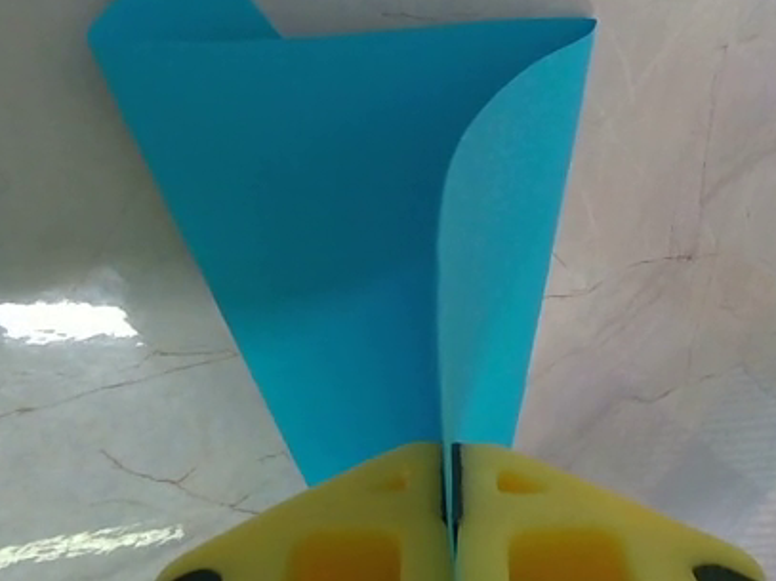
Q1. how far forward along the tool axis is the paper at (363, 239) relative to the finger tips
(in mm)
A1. 29 millimetres

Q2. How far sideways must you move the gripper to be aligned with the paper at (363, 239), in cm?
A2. Left by 1.3 centimetres

